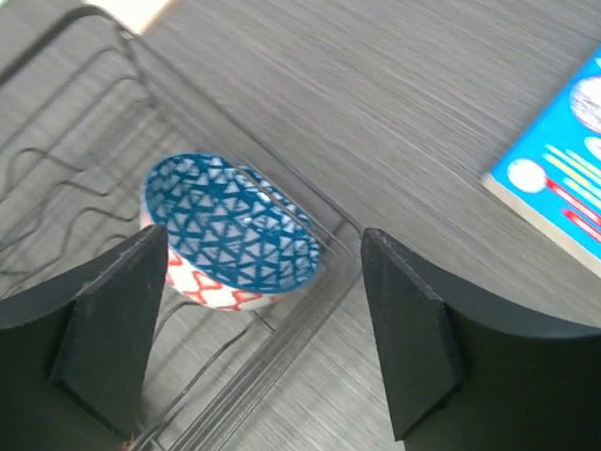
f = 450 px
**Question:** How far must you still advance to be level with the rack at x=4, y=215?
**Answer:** 0.142 m forward.

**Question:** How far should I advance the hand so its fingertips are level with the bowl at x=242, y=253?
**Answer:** The bowl at x=242, y=253 is 0.083 m ahead.

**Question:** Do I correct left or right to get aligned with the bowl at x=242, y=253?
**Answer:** Left, judging by the image.

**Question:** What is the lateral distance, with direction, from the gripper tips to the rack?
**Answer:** Probably 0.227 m to the left.

